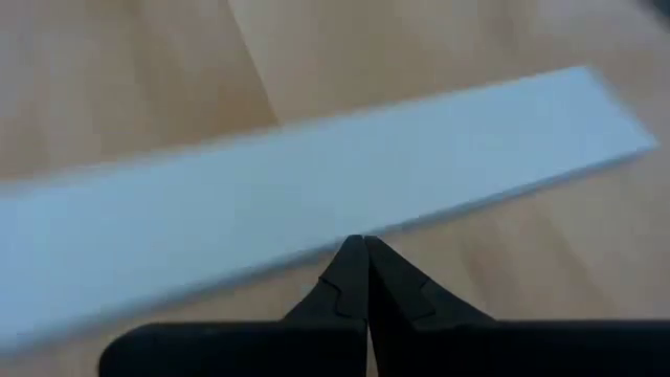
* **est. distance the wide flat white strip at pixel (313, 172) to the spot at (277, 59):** 63 millimeters
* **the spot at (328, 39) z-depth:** 168 millimeters
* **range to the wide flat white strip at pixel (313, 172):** 134 millimeters
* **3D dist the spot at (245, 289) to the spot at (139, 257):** 36 millimeters
